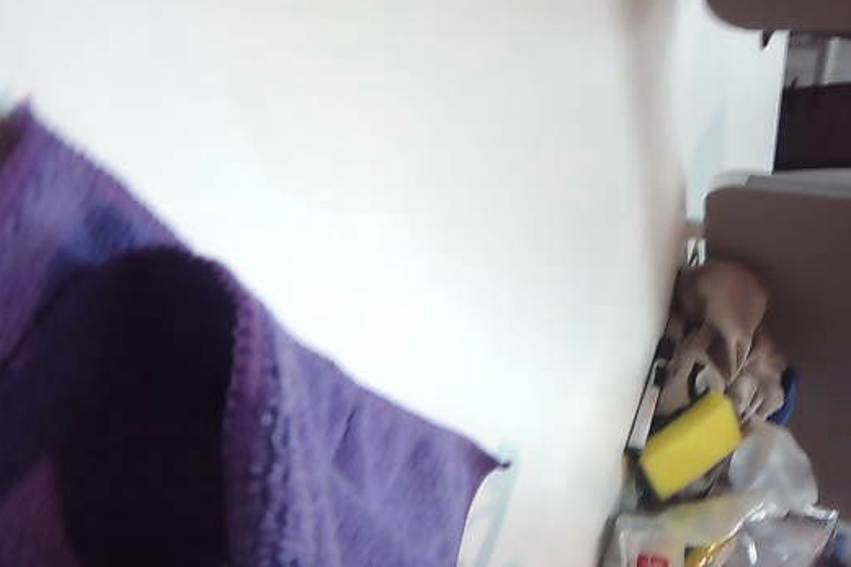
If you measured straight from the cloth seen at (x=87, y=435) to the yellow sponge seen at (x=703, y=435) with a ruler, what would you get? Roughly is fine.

Roughly 75 cm.

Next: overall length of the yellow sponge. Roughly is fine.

Roughly 11 cm.

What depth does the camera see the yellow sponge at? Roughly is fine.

Roughly 75 cm.

